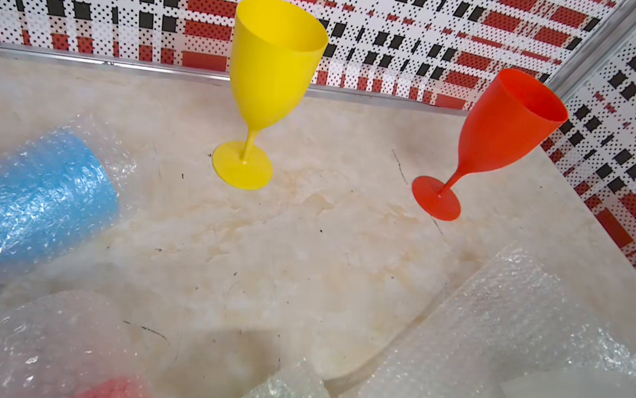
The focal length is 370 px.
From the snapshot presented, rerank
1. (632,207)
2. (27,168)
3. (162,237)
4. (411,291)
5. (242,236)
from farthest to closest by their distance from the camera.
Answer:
(632,207) > (411,291) > (242,236) > (162,237) > (27,168)

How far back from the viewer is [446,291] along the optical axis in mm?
459

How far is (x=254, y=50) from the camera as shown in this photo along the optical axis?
1.052 ft

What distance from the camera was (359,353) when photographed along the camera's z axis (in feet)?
1.182

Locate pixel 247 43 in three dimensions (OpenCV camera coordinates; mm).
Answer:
(-62, -122, 321)

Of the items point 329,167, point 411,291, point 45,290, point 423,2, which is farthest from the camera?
point 423,2

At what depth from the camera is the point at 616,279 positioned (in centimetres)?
60.8

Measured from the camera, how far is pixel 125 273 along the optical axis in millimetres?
312

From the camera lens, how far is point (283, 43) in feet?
1.254

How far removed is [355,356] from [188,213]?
0.215m

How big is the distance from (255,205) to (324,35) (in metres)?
0.177

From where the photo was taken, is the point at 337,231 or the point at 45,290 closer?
the point at 45,290

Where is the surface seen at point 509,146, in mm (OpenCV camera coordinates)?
(204, -50, 451)

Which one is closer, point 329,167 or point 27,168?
point 27,168

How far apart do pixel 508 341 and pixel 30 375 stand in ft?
1.501

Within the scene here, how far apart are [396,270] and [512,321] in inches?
5.87

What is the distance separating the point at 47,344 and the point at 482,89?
816 millimetres

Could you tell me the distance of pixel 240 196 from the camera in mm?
422

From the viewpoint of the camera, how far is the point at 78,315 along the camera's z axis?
20.3 cm

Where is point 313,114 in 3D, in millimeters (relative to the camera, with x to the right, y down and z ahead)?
(-12, -116, 574)

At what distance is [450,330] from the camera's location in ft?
1.369

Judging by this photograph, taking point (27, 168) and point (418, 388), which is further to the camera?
point (418, 388)

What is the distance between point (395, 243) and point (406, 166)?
147 mm
